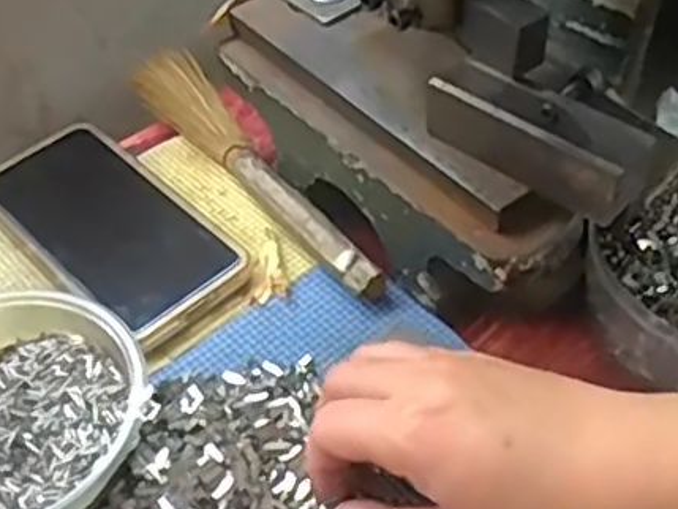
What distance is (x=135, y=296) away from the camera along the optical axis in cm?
43.6

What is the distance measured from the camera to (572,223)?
15.09 inches

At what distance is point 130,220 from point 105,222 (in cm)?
1.3

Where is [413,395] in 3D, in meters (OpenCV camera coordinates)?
(0.025, 0.048, 0.314)

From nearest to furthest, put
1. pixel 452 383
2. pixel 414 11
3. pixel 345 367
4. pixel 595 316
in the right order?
pixel 452 383 → pixel 345 367 → pixel 414 11 → pixel 595 316

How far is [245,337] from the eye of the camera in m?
0.430

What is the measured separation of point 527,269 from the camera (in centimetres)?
37.3

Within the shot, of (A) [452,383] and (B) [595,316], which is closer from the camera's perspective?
(A) [452,383]

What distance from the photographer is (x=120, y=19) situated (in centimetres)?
65.5

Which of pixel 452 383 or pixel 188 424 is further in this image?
pixel 188 424

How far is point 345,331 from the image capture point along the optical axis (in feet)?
1.408

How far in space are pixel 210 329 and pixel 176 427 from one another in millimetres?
63

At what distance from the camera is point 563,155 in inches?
14.02

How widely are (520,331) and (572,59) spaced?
138 mm

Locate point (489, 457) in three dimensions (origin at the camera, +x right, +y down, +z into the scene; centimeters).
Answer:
(4.8, 6.6, 29.6)

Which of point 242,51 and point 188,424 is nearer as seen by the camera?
point 188,424

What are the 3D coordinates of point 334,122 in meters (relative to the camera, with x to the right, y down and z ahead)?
(-0.002, -0.062, 0.431)

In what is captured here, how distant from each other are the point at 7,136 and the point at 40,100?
0.124 feet

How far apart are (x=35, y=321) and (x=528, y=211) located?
21.9cm

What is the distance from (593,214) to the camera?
1.186 ft

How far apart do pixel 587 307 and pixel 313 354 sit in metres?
0.131

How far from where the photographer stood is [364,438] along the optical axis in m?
0.313

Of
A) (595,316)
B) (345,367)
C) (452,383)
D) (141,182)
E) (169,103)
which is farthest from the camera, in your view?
(169,103)
